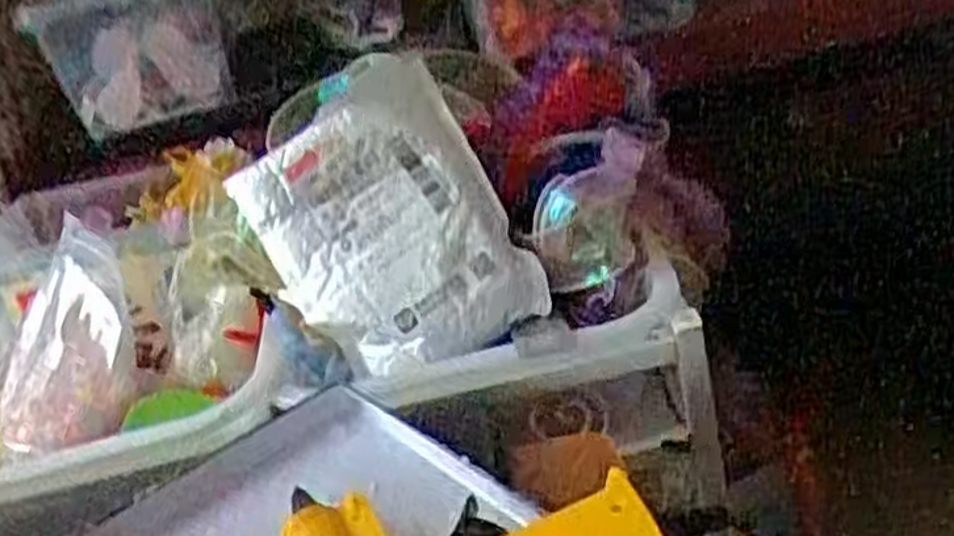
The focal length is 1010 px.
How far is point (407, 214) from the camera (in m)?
0.58
